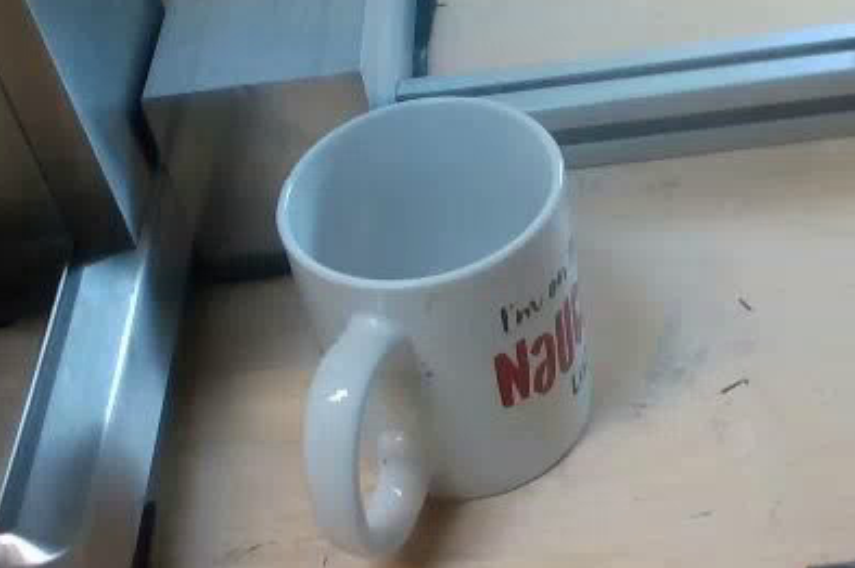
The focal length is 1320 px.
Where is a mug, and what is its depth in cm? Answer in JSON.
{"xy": [426, 230], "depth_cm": 41.8}
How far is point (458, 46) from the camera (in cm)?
58.0
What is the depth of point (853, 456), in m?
0.397
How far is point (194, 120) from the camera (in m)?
0.452
